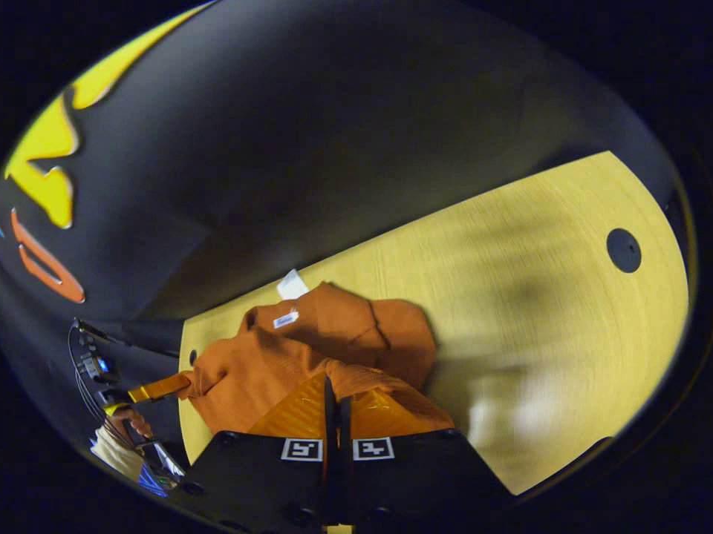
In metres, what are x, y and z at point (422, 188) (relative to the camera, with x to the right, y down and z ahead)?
(0.071, -0.094, 0.232)

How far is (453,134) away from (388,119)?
0.063m

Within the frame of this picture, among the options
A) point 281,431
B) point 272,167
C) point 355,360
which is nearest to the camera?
point 281,431

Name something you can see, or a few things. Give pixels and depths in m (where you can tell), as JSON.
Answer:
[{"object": "white tag", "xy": [291, 284], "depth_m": 0.384}, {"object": "table", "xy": [529, 311], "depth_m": 0.179}, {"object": "garment", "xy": [261, 371]}]

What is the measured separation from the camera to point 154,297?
309 mm

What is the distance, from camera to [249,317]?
37.1 cm

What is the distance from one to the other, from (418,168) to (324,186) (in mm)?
89

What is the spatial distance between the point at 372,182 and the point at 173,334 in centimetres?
87.7

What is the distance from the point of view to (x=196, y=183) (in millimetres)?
142

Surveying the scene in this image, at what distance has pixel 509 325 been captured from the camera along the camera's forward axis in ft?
0.607

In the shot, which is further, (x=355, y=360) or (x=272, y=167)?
(x=355, y=360)

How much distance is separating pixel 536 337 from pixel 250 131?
0.290 metres

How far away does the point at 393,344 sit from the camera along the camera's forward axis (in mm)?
224

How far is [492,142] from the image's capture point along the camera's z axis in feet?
0.561

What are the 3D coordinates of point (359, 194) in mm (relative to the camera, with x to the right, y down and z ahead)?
(4, -80, 222)

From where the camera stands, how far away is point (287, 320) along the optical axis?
0.337 metres

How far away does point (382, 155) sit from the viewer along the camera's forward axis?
17.4cm

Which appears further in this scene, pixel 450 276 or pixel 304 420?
pixel 450 276
